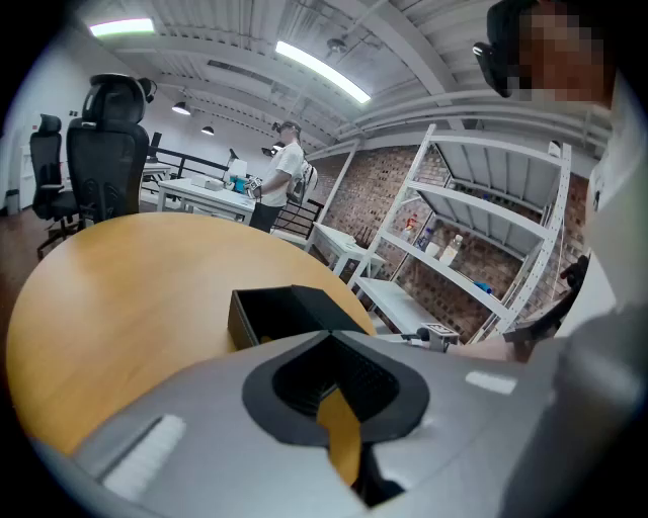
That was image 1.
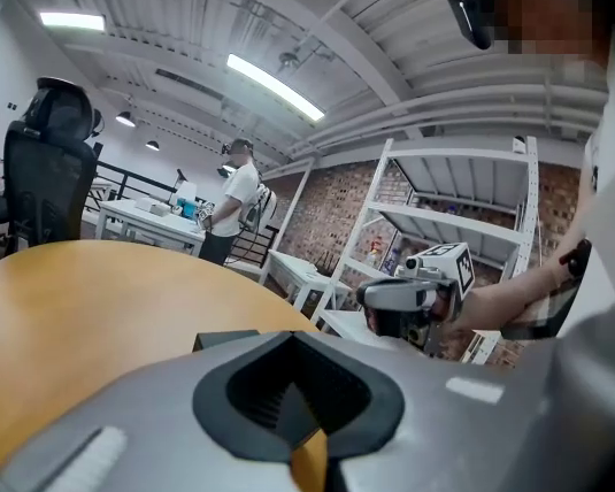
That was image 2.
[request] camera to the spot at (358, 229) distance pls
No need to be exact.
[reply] 120 cm
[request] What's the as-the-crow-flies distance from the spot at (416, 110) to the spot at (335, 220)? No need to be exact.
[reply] 159 cm
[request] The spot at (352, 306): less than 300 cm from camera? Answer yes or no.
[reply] yes
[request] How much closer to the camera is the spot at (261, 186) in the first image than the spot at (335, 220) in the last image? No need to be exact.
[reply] 114 cm
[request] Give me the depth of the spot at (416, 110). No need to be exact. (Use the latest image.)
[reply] 143 cm
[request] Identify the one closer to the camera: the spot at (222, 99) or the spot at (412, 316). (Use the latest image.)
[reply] the spot at (412, 316)
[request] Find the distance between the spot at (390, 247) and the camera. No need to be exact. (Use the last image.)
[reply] 156 cm
